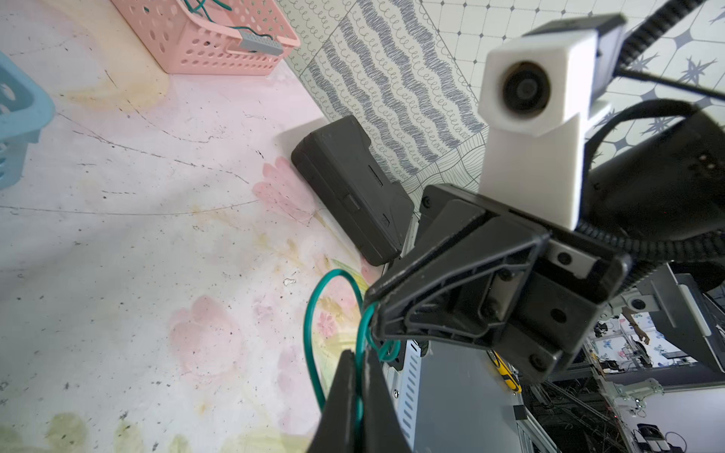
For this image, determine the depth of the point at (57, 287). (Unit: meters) about 0.170 meters
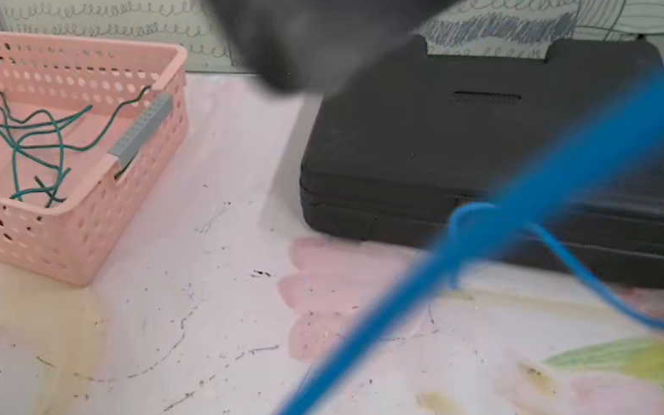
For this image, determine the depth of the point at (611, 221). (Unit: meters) about 0.385 meters
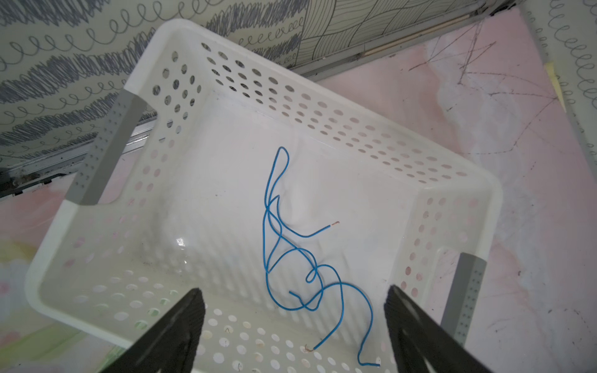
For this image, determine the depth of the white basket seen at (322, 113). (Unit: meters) about 0.187 meters
